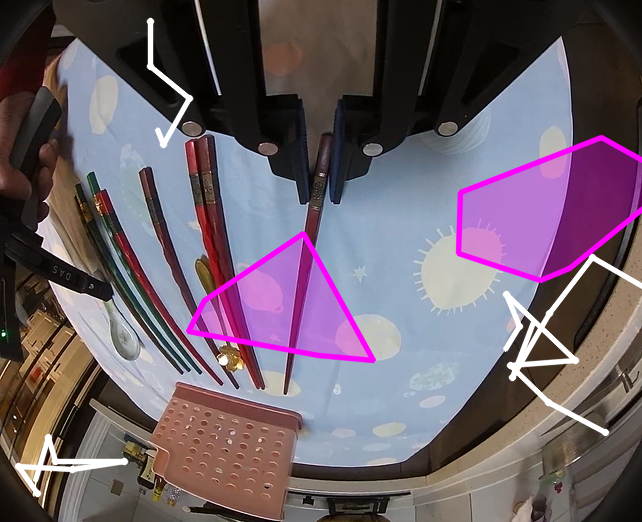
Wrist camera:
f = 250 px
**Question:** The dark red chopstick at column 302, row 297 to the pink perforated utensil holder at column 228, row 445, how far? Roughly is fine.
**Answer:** 214 mm

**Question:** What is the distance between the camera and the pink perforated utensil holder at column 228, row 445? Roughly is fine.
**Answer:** 211 mm

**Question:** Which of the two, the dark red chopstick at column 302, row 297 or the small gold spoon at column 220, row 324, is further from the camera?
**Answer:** the small gold spoon

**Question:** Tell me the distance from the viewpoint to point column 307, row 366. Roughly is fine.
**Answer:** 204 mm

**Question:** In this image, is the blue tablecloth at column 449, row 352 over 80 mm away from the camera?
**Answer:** yes

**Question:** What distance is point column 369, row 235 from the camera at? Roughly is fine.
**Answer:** 137 mm

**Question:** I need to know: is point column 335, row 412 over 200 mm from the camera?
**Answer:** yes

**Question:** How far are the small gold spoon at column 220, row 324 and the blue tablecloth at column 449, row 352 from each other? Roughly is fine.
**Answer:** 196 mm

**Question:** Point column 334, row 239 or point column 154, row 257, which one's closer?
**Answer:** point column 334, row 239

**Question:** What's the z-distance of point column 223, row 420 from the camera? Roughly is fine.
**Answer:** 239 mm

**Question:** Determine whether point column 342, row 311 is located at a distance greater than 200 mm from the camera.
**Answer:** no

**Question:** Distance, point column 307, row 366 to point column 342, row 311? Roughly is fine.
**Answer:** 74 mm

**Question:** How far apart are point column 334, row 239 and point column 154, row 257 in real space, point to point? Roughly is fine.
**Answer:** 141 mm

